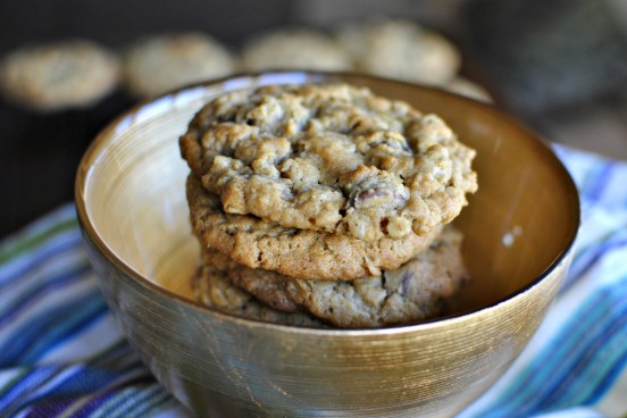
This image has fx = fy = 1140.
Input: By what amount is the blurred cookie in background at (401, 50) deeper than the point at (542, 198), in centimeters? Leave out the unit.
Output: 33.6
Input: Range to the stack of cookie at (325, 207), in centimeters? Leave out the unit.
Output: 29.8
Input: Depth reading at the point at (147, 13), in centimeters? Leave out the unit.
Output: 73.7
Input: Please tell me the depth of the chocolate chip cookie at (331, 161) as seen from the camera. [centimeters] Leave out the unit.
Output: 31.3
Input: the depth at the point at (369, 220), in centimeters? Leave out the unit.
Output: 29.6
